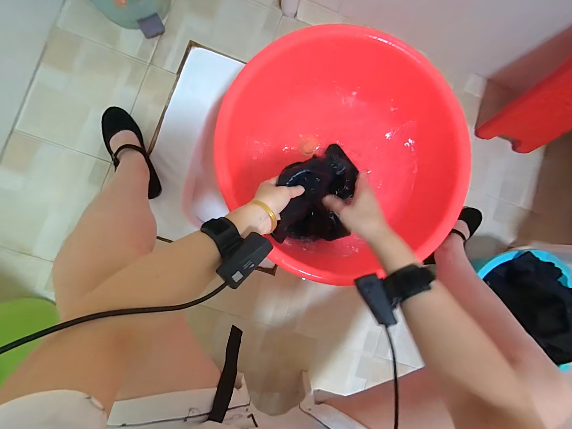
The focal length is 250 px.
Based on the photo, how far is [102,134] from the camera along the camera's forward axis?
66.4 cm

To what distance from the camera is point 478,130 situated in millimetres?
821

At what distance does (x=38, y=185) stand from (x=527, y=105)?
137.3 cm

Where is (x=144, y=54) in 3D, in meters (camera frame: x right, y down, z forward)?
(-0.403, -0.453, 0.696)

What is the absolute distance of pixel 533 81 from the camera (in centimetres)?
68.0

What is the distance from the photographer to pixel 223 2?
0.737 m

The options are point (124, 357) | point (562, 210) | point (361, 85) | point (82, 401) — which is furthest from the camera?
point (562, 210)

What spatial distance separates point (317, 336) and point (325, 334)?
0.081 feet

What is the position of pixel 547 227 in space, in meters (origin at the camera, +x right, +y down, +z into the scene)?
(0.875, 0.046, 0.820)

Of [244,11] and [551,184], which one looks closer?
[244,11]

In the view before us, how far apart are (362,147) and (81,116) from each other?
78.2cm

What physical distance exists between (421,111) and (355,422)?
712 mm

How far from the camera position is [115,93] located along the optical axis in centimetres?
67.9

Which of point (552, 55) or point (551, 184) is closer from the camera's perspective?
point (552, 55)

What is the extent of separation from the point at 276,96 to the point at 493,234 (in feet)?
2.739

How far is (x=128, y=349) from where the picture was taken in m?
0.230

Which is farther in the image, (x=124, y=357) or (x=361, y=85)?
(x=361, y=85)

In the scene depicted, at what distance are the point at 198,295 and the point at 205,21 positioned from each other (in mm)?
806

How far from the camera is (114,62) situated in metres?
0.685

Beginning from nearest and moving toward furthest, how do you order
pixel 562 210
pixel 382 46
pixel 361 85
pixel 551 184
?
1. pixel 382 46
2. pixel 361 85
3. pixel 562 210
4. pixel 551 184

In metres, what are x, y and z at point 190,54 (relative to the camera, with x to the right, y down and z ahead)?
(-0.278, -0.464, 0.713)

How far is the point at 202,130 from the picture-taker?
0.716 meters

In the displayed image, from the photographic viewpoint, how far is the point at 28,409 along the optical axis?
15.2cm
